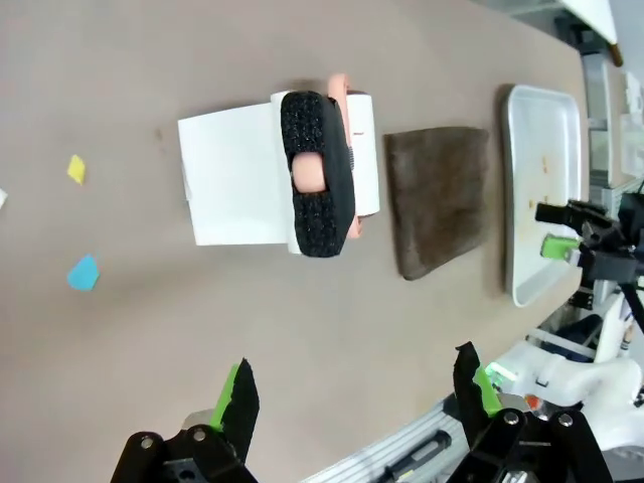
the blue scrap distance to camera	9.7 inches
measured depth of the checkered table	not in the image
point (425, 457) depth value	30.4 inches
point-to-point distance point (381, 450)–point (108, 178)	29.2 inches
